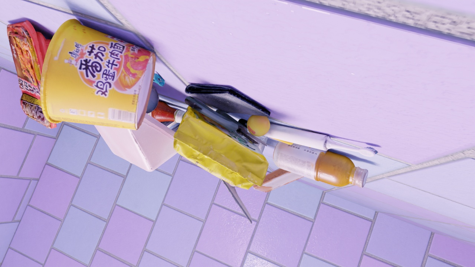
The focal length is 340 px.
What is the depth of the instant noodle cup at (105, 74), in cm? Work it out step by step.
Opposite edges: (41, 74), (153, 74)
Actual size across the view ~ 14.9 cm
Size in the image = 153 - 41 = 112 px
Depth = focal length * actual size / size in the image = 340 * 14.9 / 112 = 45.2 cm
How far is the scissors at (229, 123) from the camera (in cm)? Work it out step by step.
Opposite edges: (184, 99), (265, 144)
Actual size across the view ~ 16.9 cm
Size in the image = sqrt((265 - 184)**2 + (144 - 99)**2) = 93 px
Depth = focal length * actual size / size in the image = 340 * 16.9 / 93 = 61.8 cm
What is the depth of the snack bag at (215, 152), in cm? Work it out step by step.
Opposite edges: (177, 127), (264, 176)
Actual size across the view ~ 18.3 cm
Size in the image = sqrt((264 - 177)**2 + (176 - 127)**2) = 100 px
Depth = focal length * actual size / size in the image = 340 * 18.3 / 100 = 62.2 cm
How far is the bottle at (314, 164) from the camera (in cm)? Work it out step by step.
Opposite edges: (273, 151), (366, 178)
Actual size across the view ~ 19.9 cm
Size in the image = sqrt((366 - 273)**2 + (178 - 151)**2) = 97 px
Depth = focal length * actual size / size in the image = 340 * 19.9 / 97 = 69.8 cm
